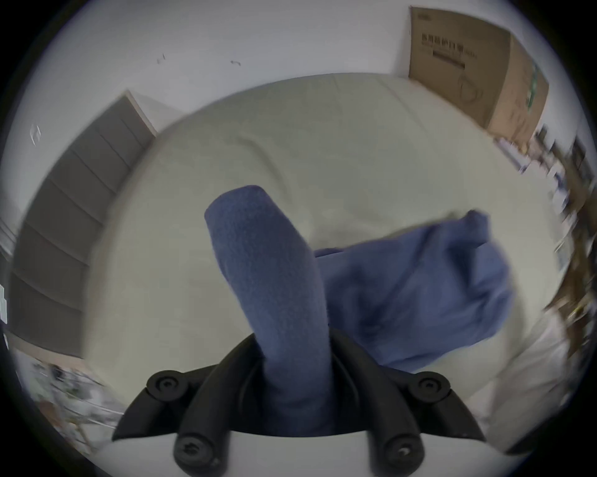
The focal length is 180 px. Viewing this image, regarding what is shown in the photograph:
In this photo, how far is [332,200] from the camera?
0.824 ft

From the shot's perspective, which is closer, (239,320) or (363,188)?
(239,320)

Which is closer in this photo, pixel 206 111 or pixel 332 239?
pixel 332 239

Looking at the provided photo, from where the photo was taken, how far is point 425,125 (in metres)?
0.320

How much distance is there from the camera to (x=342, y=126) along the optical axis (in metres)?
0.339

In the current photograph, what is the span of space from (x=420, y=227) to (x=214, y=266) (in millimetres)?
298

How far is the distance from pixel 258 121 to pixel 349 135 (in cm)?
25.7

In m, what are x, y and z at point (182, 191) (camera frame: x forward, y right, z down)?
(0.327, -0.256, -0.106)

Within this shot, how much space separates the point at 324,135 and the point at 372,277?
0.301m

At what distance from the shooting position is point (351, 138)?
1.027ft

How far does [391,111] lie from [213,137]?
1.677ft

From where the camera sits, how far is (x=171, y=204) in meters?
0.313

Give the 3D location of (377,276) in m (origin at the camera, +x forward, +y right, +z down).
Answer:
(0.182, 0.087, 0.042)

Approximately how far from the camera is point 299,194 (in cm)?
26.5

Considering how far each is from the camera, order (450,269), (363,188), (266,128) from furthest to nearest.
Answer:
(266,128)
(363,188)
(450,269)

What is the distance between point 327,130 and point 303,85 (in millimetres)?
425

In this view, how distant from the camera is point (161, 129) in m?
0.693

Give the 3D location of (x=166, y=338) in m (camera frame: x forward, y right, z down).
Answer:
(0.188, -0.199, 0.148)

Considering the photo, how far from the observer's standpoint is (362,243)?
20.7 centimetres

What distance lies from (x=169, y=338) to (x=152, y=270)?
0.129 meters

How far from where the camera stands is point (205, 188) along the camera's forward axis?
1.026ft

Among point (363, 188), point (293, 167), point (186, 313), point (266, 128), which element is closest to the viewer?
point (186, 313)

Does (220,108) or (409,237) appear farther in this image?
(220,108)
